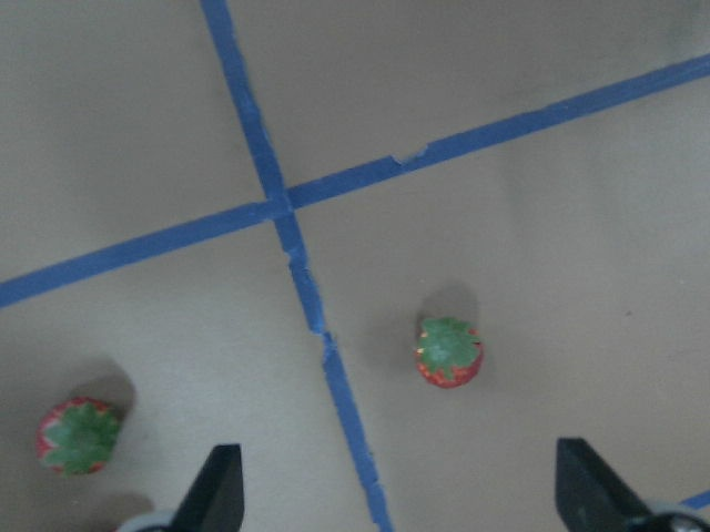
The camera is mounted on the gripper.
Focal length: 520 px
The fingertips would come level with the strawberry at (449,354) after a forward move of 6.0 centimeters.
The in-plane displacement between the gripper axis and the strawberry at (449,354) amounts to 2.7 centimeters right and 1.5 centimeters up.
